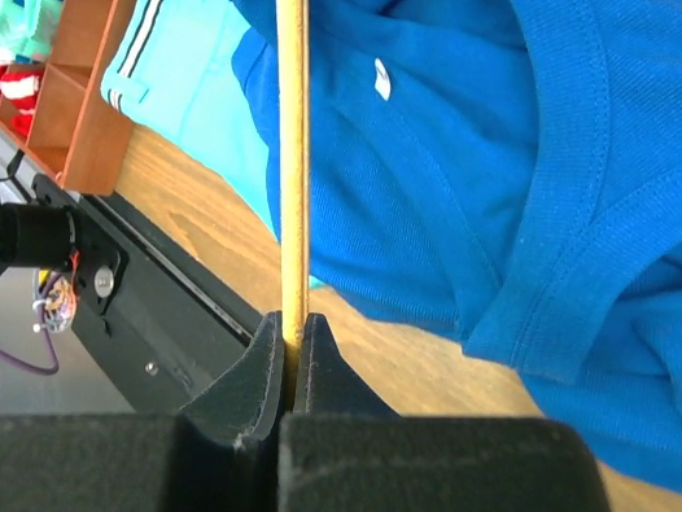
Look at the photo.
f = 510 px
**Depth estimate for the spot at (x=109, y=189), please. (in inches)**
Maybe 18.7 in.

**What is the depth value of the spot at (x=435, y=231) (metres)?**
Depth: 0.239 m.

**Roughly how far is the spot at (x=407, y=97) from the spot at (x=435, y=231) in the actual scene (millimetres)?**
Approximately 65 mm.

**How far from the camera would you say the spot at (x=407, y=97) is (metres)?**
0.242 m from the camera.

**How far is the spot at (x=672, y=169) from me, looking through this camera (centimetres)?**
Approximately 18.1 cm.

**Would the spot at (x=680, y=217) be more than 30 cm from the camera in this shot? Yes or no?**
No

